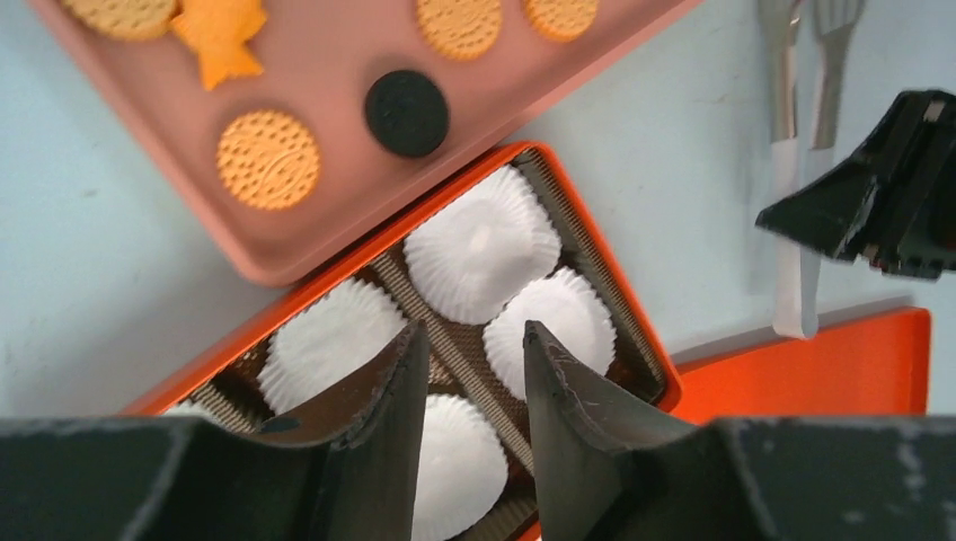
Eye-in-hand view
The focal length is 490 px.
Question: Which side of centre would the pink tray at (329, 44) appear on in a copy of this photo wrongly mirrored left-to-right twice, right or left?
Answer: left

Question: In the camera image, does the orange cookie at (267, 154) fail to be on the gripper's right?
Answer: yes

